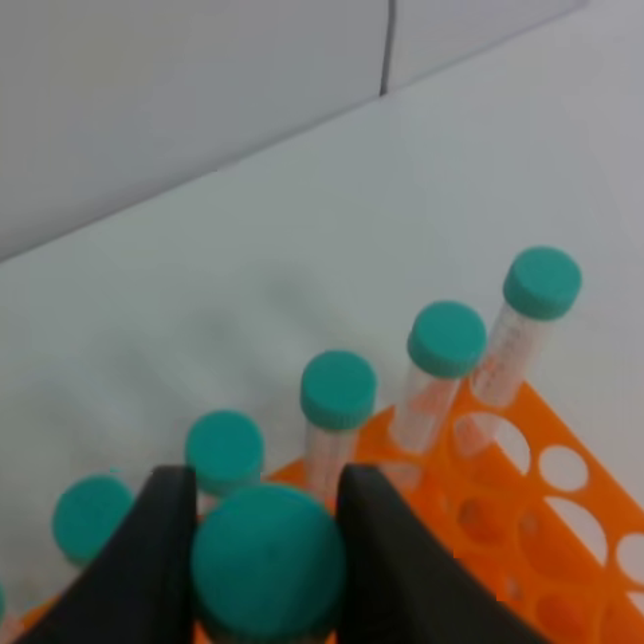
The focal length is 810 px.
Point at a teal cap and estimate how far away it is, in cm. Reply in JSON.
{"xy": [267, 550], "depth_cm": 10.4}
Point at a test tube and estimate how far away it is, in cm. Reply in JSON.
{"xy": [446, 345], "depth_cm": 22.6}
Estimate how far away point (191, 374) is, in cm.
36.0
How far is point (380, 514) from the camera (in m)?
0.102
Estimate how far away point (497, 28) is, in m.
0.490
